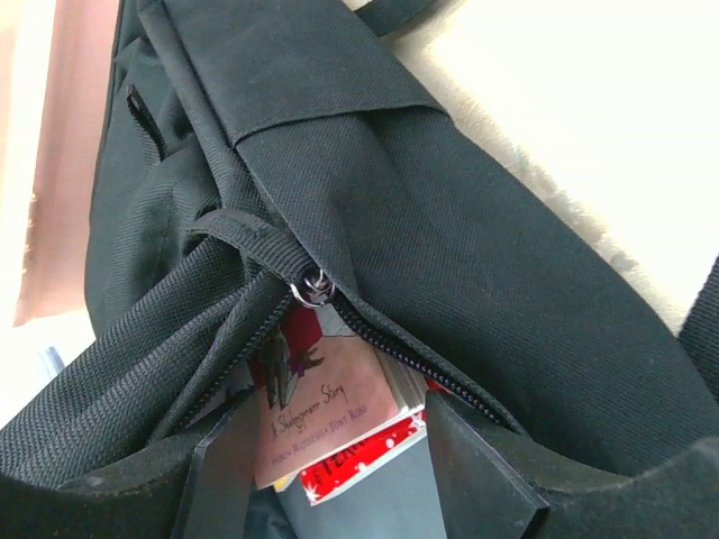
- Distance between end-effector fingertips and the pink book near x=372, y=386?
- My estimate: 0.010 m.
